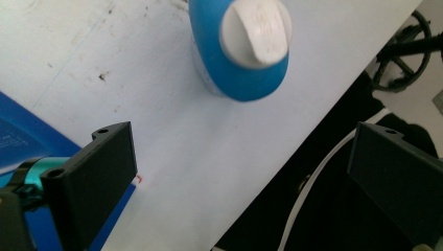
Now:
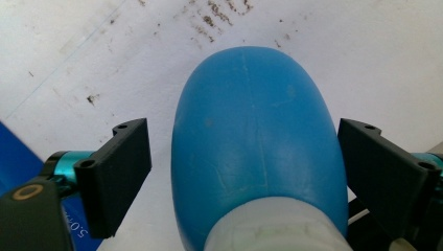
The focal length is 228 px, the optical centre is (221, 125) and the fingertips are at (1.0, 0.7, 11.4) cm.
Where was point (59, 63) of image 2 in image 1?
[71, 52]
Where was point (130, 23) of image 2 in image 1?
[124, 10]
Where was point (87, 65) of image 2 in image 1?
[95, 49]
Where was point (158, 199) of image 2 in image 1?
[171, 151]
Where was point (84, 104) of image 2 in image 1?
[97, 82]
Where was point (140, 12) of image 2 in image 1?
[131, 1]
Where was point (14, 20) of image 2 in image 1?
[30, 24]
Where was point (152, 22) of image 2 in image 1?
[141, 6]
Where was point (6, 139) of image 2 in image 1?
[37, 122]
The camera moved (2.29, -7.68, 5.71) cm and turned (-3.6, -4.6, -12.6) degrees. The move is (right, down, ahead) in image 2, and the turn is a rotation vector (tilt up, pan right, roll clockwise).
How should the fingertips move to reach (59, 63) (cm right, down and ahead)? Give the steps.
In image 1: (71, 52)
Lens distortion: small
Corrected for the turn = (71, 52) rotated by (3.6, 4.6, 12.6) degrees = (113, 11)
Disparity in x = 113 - 59 = 54 px
Pixels from centre = 113 - 221 = -108 px
Depth = (focal length · move right - pixels from centre · move ahead) / disparity = (228 · 2.29 - (-108) · 5.71) / 54 = (522.12 - (-616.68)) / 54 = 1138.8 / 54 = 21.1 cm
Right of the camera ≈ -15.3 cm
Down from the camera ≈ -5.9 cm
Offset = (right, down, depth) - fingertips = (-15.3, -5.9, 21.1) - (1.0, 0.7, 11.4) = (-16.3, -6.6, 9.7) cm
Would the fingertips close on that exact spot? no
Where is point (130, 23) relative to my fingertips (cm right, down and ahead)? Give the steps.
In image 1: (124, 10)
Lens distortion: small
Corrected for the turn = (124, 10) rotated by (3.6, 4.6, 12.6) degrees = (171, -22)
Disparity in y = -22 - 23 = -45 px
Pixels from centre = -22 - 125 = -147 px
Depth = (focal length · move down - pixels from centre · move ahead) / disparity = (228 · (-7.68) - (-147) · 5.71) / (-45) = (-1751.04 - (-839.37)) / (-45) = -911.67 / (-45) = 20.3 cm
Right of the camera ≈ -8.2 cm
Down from the camera ≈ -9.1 cm
Offset = (right, down, depth) - fingertips = (-8.2, -9.1, 20.3) - (1.0, 0.7, 11.4) = (-9.2, -9.8, 8.9) cm
Would the fingertips close on that exact spot? no
